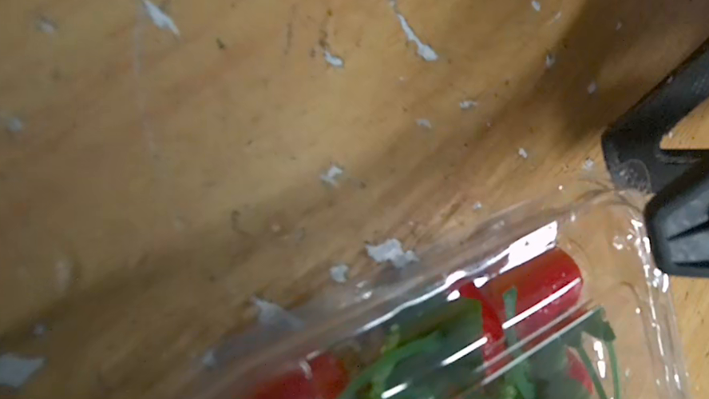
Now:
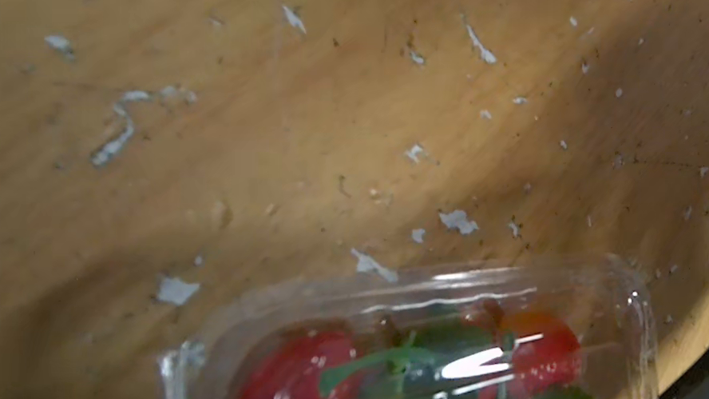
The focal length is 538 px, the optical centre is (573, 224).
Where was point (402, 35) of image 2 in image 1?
[312, 32]
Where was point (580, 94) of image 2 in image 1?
[544, 92]
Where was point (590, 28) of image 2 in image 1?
[556, 13]
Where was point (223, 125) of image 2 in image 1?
[66, 158]
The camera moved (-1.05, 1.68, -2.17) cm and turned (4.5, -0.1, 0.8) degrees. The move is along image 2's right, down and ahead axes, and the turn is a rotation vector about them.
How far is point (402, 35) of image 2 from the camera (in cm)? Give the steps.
In image 1: (312, 32)
Lens distortion: small, but non-square pixels can throw off triangulation
Depth ≈ 13.2 cm
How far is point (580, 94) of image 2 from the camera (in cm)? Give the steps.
In image 1: (544, 92)
Lens distortion: small, but non-square pixels can throw off triangulation
Depth ≈ 17.1 cm
